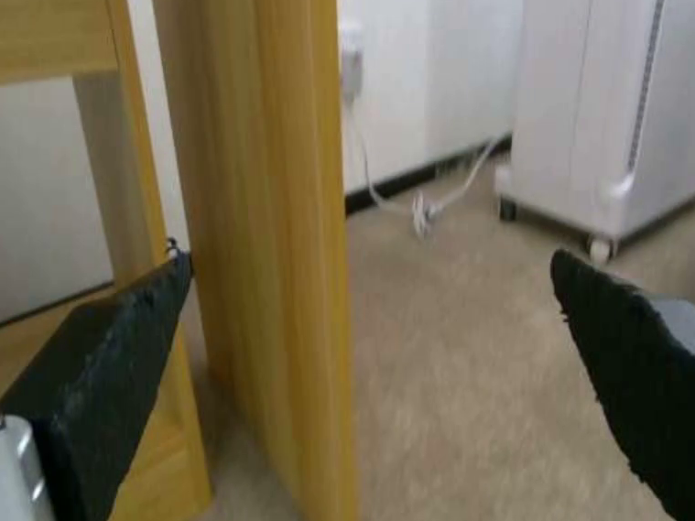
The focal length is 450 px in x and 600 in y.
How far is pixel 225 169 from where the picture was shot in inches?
18.66

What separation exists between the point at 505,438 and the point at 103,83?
1.906 feet

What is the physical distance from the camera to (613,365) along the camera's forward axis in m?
0.102

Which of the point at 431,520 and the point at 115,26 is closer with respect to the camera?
the point at 115,26

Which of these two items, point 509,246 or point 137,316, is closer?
point 137,316

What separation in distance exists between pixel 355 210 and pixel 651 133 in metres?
0.690

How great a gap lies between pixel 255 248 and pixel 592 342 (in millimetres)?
379

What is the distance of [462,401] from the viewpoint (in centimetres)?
65.9

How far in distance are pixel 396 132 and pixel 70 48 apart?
0.996 metres

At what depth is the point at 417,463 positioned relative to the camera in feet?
1.888

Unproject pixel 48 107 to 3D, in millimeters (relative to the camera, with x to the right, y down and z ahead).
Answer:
(-521, -200, 755)

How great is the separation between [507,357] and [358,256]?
1.329 ft

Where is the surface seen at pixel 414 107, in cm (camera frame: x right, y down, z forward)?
(19.3, -33.0, 128.6)

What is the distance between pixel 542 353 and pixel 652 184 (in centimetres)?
42.9

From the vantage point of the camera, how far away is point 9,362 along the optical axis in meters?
0.617

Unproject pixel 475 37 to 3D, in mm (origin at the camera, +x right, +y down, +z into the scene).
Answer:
(391, -510, 1364)

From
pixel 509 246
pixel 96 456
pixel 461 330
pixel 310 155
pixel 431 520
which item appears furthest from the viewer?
pixel 509 246

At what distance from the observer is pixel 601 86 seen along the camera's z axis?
866mm

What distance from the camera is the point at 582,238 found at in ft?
3.396

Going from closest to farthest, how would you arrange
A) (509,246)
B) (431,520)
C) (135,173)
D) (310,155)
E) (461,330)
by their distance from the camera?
(310,155), (135,173), (431,520), (461,330), (509,246)

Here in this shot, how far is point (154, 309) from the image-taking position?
0.315ft

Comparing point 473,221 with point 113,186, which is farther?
point 473,221

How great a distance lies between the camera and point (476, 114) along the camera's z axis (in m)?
1.444
